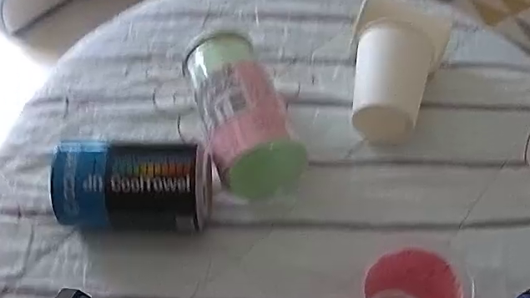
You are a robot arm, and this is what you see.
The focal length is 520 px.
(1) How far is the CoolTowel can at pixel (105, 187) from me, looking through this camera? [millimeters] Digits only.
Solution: 332
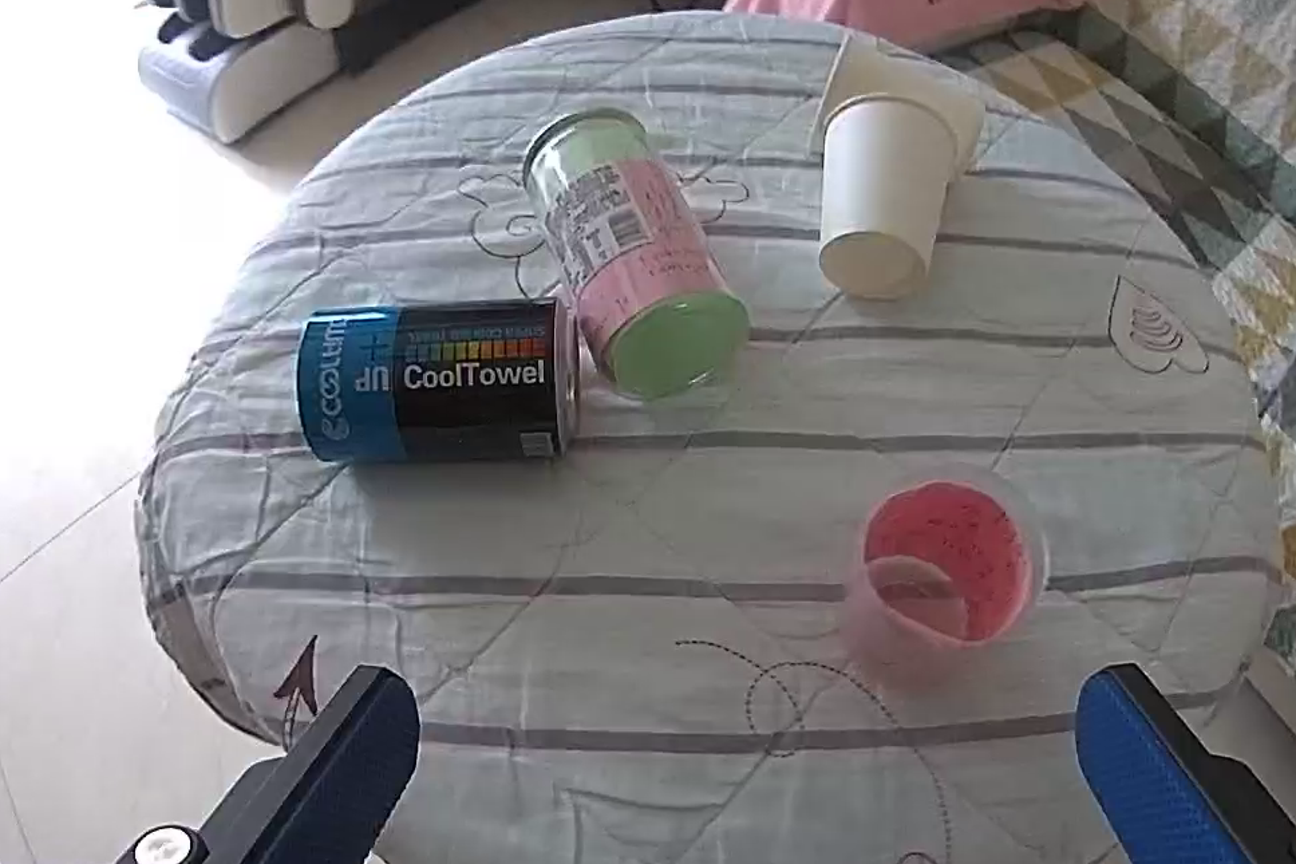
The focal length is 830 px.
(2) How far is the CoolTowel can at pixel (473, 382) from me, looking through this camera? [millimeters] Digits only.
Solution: 300
